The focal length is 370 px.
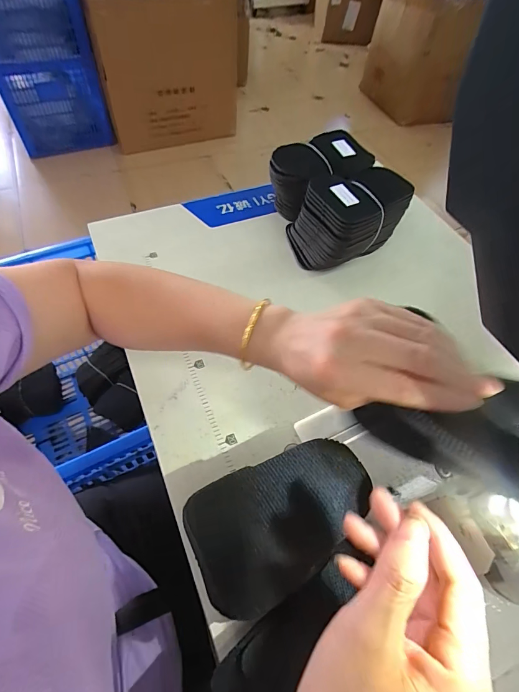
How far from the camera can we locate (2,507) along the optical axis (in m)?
0.195

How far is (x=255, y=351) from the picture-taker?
28.8 cm

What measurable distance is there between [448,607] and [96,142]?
7.533 ft

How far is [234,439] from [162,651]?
20.7cm

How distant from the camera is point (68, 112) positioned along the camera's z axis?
177.2 cm

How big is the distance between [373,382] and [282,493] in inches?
5.26

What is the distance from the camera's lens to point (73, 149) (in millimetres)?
1905

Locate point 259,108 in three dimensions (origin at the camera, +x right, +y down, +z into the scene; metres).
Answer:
(0.002, -1.605, 2.471)

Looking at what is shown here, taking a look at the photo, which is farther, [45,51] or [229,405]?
[45,51]

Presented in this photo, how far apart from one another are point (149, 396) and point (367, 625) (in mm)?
304

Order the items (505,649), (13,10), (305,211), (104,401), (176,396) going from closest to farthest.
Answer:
1. (505,649)
2. (176,396)
3. (305,211)
4. (104,401)
5. (13,10)

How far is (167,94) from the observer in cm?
187.8

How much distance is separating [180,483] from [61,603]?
0.553ft

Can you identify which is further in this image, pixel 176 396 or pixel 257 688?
pixel 176 396

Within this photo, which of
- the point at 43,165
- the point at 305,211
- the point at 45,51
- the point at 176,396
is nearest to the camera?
the point at 176,396

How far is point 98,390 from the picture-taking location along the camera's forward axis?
3.017 feet

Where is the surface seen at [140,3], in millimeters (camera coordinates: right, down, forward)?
(-420, -1213, 1294)

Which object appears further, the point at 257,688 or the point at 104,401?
the point at 104,401

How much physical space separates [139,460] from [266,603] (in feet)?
1.379

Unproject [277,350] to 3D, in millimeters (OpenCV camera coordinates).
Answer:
(13, 3, 272)

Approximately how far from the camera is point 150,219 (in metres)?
0.579

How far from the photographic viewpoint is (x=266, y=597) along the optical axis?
25.7cm

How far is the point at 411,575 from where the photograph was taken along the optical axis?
162mm
